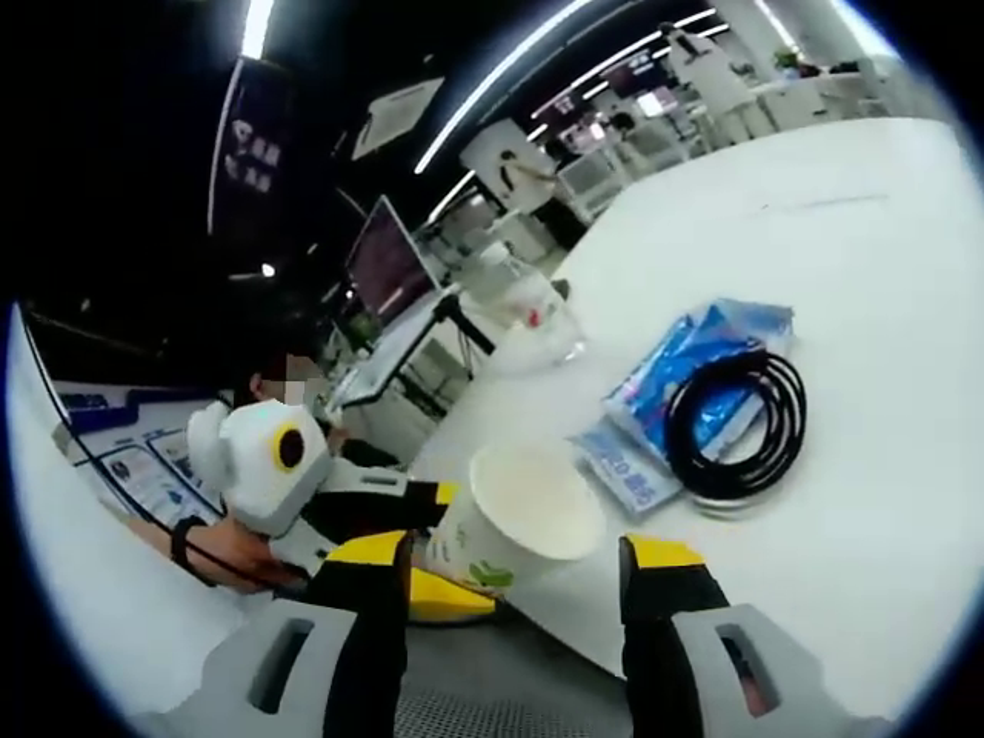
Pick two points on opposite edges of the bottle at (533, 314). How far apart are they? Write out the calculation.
Actual span ≈ 18.1 cm
Endpoints: (480, 256), (573, 358)
Span in the image = √((573 - 480)² + (358 - 256)²) = 138 px
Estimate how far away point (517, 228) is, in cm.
363.8
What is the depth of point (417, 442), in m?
1.708
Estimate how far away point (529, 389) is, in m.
0.454
